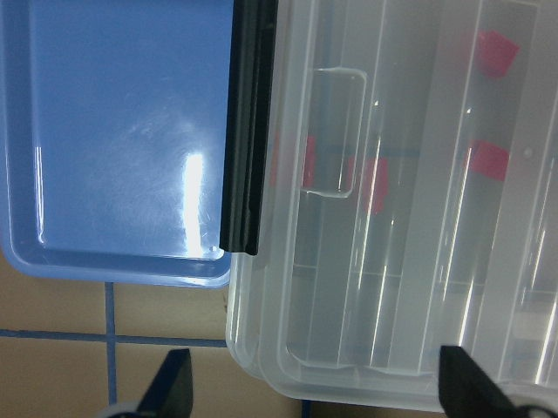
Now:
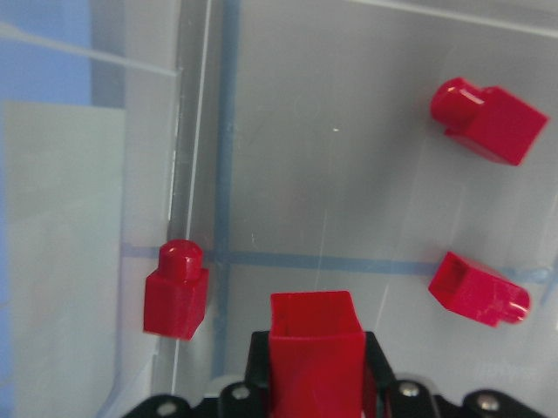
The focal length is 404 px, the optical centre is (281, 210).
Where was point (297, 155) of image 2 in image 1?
[369, 81]
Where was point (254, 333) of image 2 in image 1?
on the gripper
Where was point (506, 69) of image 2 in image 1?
[495, 23]
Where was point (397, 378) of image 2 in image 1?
on the gripper
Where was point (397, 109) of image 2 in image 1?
[429, 50]
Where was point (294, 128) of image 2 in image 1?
[366, 64]
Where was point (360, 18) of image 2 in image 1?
out of view
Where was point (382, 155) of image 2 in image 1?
[421, 79]
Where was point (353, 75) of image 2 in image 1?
[402, 30]
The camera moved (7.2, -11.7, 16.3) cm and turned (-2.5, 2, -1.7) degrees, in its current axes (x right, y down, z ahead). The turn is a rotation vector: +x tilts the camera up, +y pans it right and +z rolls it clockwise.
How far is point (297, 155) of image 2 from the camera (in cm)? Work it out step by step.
Match in image 1: (369, 81)
Lens distortion: small
With the camera's turn undone = (369, 81) rotated by (2.5, -2, 1.7) degrees = (360, 65)
Parallax in y = 65 - 155 = -90 px
Pixels from centre = 65 - 210 = -145 px
Depth = (focal length * move down - pixels from centre * move ahead) / parallax = (404 * (-11.7) - (-145) * 16.3) / (-90) = (-4726.8 - (-2363.5)) / (-90) = -2363.3 / (-90) = 26.3 cm
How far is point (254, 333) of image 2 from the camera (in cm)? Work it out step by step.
Match in image 1: it moves with the camera, so can't triangulate
Depth by eye ~ 15.5 cm
